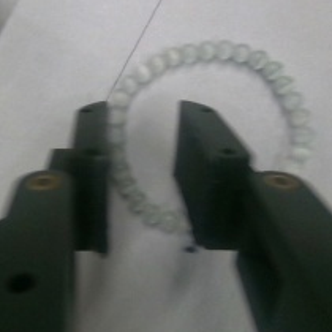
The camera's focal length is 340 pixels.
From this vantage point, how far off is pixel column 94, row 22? Somewhere near 0.108 m.
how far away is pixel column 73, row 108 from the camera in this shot 0.105 m.
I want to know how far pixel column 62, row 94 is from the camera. 0.105 m or so.
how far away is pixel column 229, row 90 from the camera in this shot Pixel column 229, row 90 sits about 0.113 m away.
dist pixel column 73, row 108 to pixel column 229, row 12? Close to 0.060 m.
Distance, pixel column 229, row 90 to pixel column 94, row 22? Approximately 0.049 m.
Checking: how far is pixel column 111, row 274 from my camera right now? Looks like 0.102 m.
